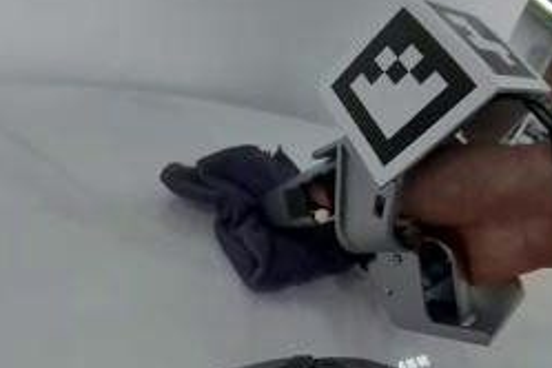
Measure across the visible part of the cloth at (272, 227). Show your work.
Physical size ~ 12.3 cm
Opposite edges: (212, 153), (315, 281)
Apparent size = sqrt((315 - 212)**2 + (281 - 153)**2) = 164 px
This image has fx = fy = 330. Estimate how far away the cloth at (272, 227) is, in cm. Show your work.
Distance from the camera = focal length * physical size / apparent size = 330 * 12.3 / 164 = 24.8 cm
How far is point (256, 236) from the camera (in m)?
0.234
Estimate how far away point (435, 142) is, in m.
0.127
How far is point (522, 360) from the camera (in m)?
0.241
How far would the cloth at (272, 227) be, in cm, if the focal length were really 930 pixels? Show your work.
Distance from the camera = focal length * physical size / apparent size = 930 * 12.3 / 164 = 69.8 cm
